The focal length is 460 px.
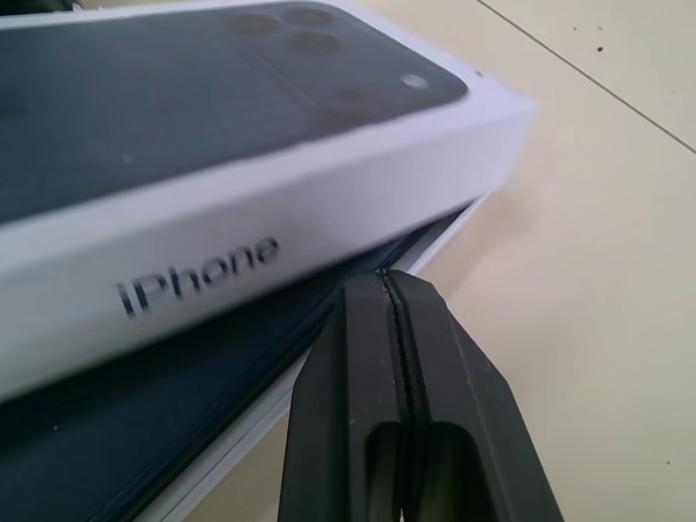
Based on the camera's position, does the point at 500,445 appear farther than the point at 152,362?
No

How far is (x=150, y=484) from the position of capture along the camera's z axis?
0.078m

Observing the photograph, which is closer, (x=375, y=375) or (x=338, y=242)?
(x=375, y=375)

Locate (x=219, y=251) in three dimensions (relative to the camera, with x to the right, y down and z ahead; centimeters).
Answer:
(-2.4, -0.2, 8.5)

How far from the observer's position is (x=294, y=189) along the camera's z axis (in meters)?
0.086

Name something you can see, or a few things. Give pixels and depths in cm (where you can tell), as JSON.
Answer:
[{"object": "dark navy phone", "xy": [115, 451]}, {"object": "white box", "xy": [246, 436], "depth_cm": 9.0}]

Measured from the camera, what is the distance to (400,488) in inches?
2.47

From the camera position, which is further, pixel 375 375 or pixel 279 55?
pixel 279 55

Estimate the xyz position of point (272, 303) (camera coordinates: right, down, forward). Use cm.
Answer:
(-1.6, 0.9, 9.8)

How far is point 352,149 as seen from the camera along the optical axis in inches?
3.68

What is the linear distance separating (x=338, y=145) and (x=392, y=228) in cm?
2.7

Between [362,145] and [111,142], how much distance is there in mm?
50

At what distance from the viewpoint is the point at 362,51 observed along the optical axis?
13.4cm

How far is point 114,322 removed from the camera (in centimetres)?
8.3

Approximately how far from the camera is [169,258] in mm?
81

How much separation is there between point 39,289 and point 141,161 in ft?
0.093

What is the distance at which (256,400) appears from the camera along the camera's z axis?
89mm

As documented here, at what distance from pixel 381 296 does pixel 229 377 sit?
1.36 inches
